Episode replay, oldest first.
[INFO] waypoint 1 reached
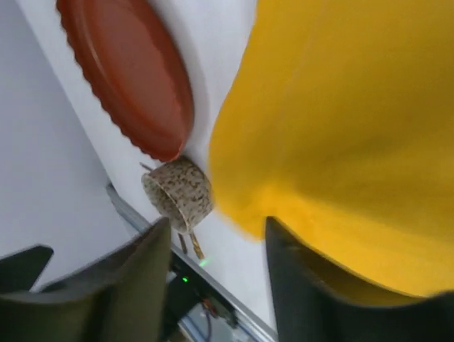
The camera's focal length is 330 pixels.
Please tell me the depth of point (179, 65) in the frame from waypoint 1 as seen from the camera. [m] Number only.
0.221
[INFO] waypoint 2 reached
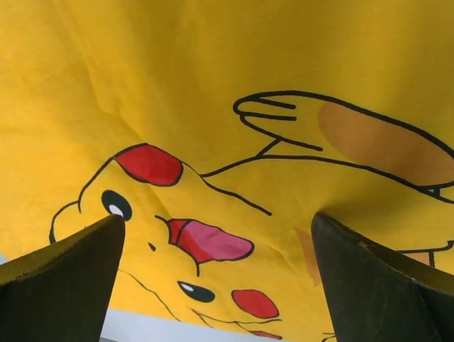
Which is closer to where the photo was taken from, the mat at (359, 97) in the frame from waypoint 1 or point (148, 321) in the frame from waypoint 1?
point (148, 321) in the frame from waypoint 1
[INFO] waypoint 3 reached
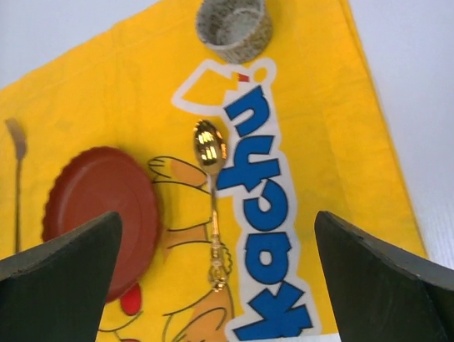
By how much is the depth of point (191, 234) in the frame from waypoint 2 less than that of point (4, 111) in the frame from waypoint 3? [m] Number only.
0.320
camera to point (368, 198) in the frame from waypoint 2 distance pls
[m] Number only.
0.126
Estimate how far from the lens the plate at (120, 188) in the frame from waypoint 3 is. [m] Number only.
0.373
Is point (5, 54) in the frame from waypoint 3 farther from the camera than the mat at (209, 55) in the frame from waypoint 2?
yep
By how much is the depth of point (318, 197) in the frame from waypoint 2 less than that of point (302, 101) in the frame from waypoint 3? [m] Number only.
0.170
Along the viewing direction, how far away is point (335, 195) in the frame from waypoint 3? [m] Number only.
0.277
